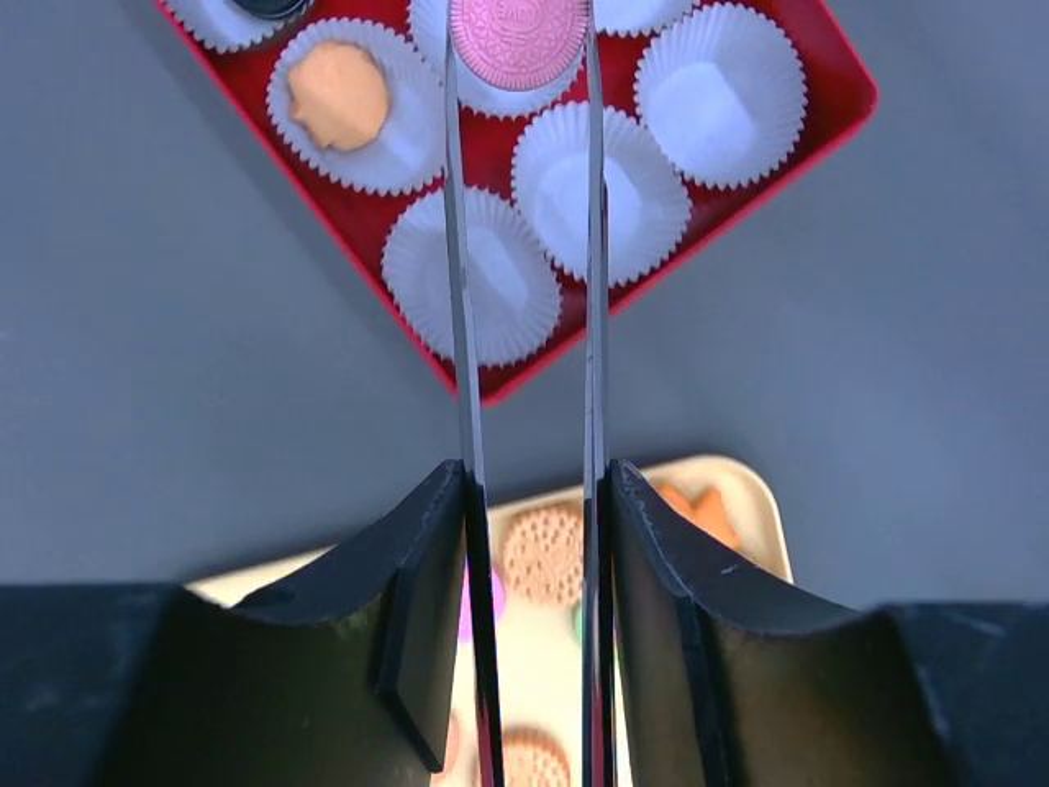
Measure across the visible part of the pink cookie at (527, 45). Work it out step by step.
Real size: about 5.5 cm
Edge pixels: (456, 45), (582, 45)
Size in the image = 582 - 456 = 126 px
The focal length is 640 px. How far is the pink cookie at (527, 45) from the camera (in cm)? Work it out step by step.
Distance = focal length * real size / size in the image = 640 * 5.5 / 126 = 27.9 cm
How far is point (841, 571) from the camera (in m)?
0.316
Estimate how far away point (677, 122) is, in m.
0.291
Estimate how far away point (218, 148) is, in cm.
28.8
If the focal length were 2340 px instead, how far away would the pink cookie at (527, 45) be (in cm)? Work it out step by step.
Distance = focal length * real size / size in the image = 2340 * 5.5 / 126 = 102.1 cm
